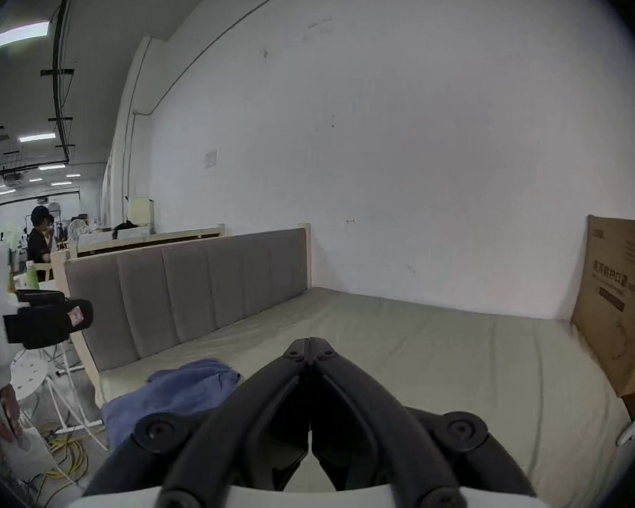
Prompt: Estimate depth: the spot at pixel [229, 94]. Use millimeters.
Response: 1576 mm

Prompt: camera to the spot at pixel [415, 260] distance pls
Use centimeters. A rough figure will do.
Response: 100 cm

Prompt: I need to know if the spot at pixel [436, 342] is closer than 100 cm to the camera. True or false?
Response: true

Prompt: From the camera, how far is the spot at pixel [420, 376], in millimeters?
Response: 505 mm

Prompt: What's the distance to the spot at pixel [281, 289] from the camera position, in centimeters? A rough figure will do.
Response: 110 cm

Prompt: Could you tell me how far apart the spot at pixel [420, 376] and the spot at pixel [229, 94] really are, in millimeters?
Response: 2403 mm

